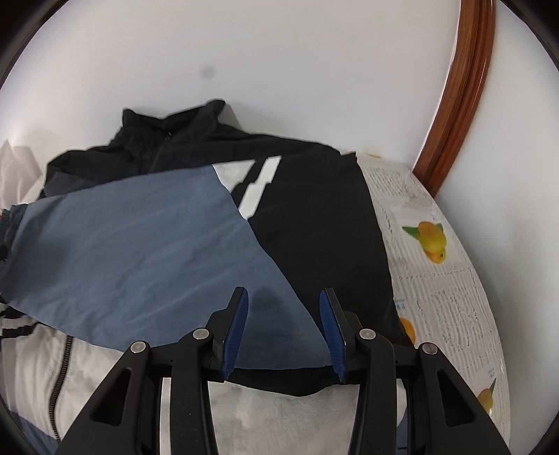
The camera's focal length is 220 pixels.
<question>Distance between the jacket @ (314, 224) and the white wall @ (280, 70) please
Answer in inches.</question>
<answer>~10.0 in.</answer>
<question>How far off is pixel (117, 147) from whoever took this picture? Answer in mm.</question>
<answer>~254 mm.</answer>
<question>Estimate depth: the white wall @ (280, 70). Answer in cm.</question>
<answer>~25.7 cm.</answer>
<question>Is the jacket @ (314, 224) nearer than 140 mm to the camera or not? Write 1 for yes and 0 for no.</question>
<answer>0</answer>
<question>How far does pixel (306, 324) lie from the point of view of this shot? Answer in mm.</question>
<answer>~128 mm.</answer>
